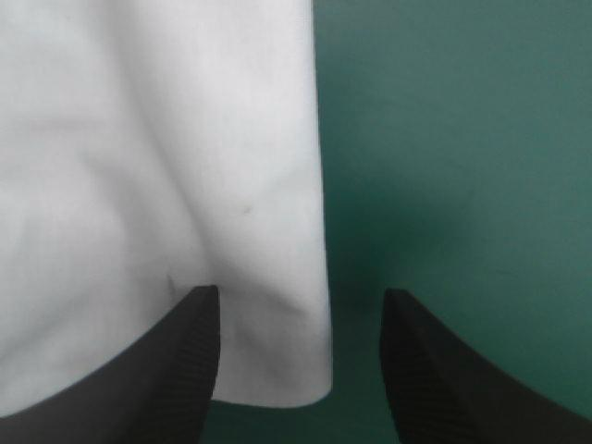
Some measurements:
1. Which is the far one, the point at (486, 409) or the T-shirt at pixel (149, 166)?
the T-shirt at pixel (149, 166)
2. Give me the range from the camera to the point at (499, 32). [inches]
~5 inches
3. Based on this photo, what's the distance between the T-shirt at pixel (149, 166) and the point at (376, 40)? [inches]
~3 inches
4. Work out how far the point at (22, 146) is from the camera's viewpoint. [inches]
~5 inches
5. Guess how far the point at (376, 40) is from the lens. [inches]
~5 inches
